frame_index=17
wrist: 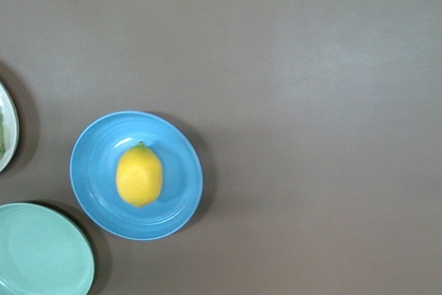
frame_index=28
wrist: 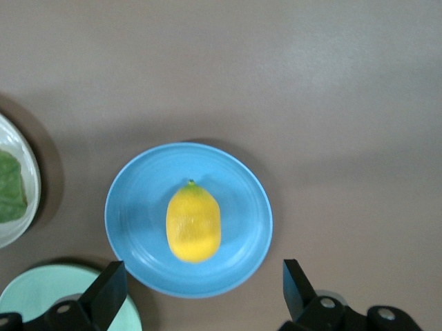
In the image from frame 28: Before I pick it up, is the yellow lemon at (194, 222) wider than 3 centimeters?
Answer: Yes.
